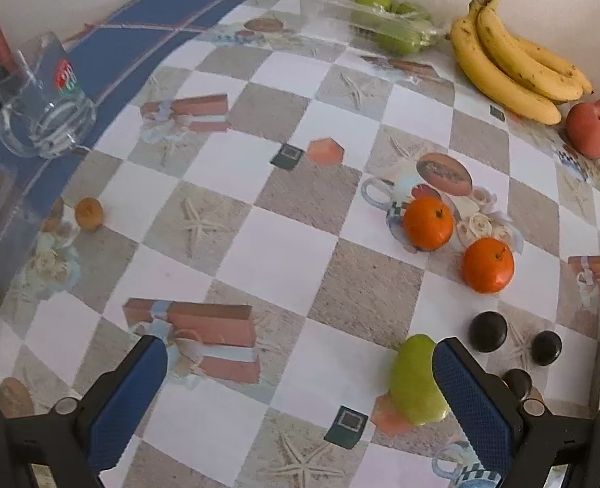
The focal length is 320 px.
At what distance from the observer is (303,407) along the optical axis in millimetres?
179

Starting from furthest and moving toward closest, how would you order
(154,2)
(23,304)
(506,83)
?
1. (154,2)
2. (506,83)
3. (23,304)

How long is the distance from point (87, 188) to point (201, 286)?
0.15 metres

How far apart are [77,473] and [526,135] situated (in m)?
0.42

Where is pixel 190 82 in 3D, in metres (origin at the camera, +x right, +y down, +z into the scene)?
(-0.113, -0.167, 0.289)

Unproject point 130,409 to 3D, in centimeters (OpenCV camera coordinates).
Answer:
(-5.0, 4.9, 7.5)

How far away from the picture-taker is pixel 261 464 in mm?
163

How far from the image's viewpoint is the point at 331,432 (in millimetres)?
172

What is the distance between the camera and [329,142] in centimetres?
26.2

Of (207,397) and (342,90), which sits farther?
(342,90)

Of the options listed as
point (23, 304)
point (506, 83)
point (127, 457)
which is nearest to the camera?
point (127, 457)

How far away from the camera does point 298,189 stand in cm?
24.3

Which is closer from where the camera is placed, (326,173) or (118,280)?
(118,280)

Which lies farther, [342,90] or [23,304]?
[342,90]

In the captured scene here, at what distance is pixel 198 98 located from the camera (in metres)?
0.28

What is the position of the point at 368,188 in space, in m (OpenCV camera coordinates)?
(0.054, -0.044, 0.245)

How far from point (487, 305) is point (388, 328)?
83 mm

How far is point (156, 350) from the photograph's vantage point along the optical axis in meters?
0.10

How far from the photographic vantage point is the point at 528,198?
246 mm

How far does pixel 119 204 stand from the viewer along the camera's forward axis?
0.23 metres

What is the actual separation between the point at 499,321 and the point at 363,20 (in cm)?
34.1

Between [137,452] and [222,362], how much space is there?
9.1 centimetres

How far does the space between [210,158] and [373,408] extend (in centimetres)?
22.5
